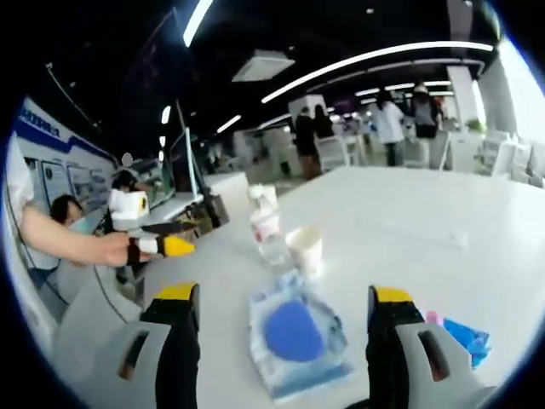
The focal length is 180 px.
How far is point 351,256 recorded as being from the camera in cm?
34.3

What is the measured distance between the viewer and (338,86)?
3.791 meters

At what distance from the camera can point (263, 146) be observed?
4639mm

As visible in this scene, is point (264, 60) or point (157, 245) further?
point (264, 60)

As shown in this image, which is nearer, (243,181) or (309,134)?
(243,181)

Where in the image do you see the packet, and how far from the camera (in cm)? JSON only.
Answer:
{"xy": [294, 341], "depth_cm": 19.6}

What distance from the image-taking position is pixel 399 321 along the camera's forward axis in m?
0.057

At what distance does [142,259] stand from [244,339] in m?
0.249

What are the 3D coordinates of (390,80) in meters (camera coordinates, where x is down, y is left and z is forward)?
(-3.358, -2.884, 3.203)

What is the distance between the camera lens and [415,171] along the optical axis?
69.0 cm

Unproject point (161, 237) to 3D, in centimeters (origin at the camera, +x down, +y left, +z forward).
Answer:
(4.6, 18.5, 23.2)

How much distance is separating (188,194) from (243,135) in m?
4.349

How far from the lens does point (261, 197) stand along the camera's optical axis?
353mm

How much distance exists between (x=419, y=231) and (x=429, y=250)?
0.073 meters

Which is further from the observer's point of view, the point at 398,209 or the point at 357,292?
the point at 398,209

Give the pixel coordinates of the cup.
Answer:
[306,249]

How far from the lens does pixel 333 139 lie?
251.3 cm

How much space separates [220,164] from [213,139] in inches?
27.39

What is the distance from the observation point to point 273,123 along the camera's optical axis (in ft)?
14.417
